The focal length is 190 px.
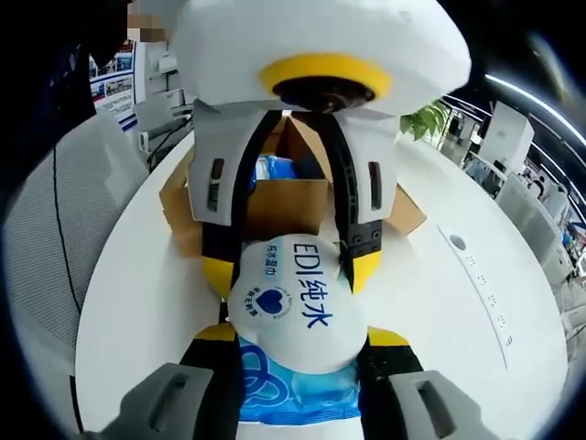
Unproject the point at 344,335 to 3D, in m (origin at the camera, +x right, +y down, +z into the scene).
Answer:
(0.020, 0.047, 0.080)

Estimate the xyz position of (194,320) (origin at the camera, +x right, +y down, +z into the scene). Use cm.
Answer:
(-10.0, 7.8, 14.7)

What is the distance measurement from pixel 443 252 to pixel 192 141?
0.67 m

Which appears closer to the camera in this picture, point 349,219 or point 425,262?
point 349,219

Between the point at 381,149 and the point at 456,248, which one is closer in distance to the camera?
the point at 381,149

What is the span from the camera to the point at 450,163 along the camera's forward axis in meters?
0.70

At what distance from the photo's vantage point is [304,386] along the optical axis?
2.66 inches

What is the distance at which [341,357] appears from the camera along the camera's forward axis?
0.240 ft

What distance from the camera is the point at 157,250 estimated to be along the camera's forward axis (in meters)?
0.19

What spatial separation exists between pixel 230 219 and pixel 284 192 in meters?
0.08

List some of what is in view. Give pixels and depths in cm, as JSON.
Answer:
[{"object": "open shoe box", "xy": [284, 206], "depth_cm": 17.3}]

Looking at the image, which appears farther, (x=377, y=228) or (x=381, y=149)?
(x=377, y=228)

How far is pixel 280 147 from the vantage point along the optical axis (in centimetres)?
38.9

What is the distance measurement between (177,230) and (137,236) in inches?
4.51

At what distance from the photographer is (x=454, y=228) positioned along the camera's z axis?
0.30 meters

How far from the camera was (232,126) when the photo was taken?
70 millimetres

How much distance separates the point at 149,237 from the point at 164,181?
6.46 inches

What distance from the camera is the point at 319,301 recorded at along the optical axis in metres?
0.10
